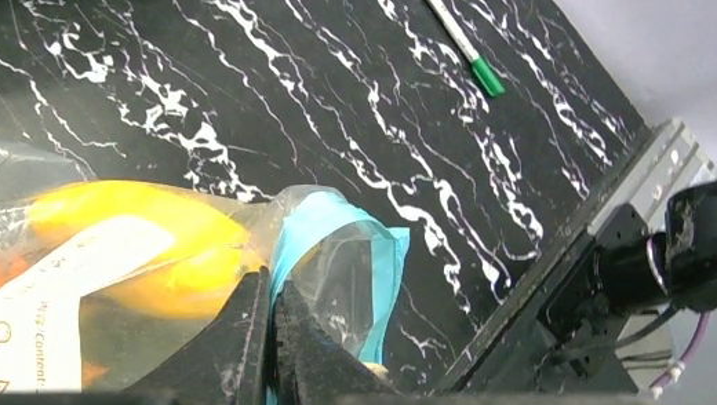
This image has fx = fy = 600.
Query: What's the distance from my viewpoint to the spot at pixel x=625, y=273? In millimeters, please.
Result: Somewhere near 535 millimeters.
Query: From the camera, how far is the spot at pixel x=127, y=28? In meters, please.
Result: 0.398 meters, roughly.
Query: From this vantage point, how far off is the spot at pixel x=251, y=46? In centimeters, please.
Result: I'd say 45.4 centimeters.
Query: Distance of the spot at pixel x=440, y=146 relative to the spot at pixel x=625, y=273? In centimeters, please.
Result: Roughly 18.9 centimeters in a straight line.
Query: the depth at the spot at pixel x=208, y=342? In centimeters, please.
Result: Approximately 9.6 centimeters.
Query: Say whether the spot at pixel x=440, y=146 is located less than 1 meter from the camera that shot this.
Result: Yes.
